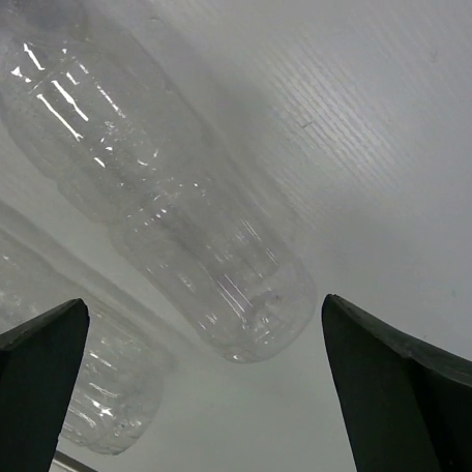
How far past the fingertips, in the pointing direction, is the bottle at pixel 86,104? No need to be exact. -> Approximately 4 in.
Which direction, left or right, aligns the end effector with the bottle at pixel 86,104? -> Left!
